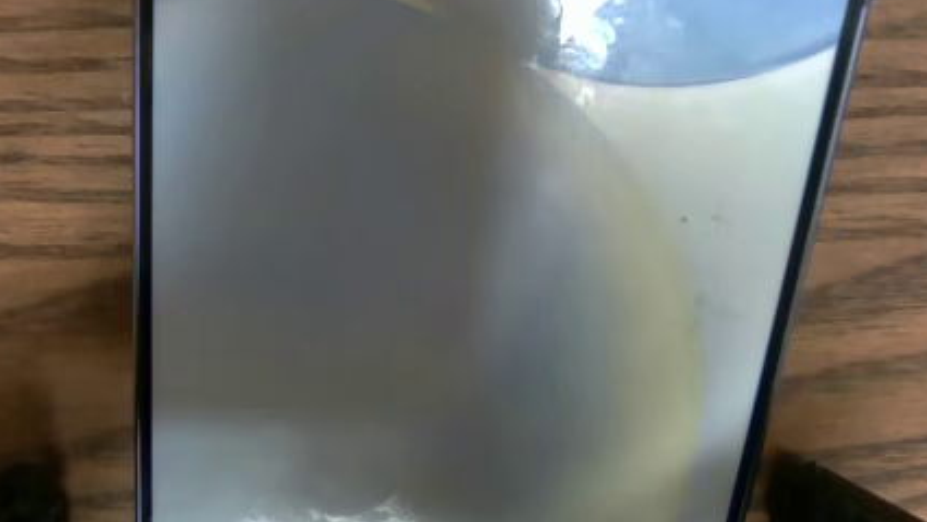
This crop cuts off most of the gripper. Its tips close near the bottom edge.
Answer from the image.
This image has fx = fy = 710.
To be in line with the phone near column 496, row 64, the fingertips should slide 1.1 centimetres right.
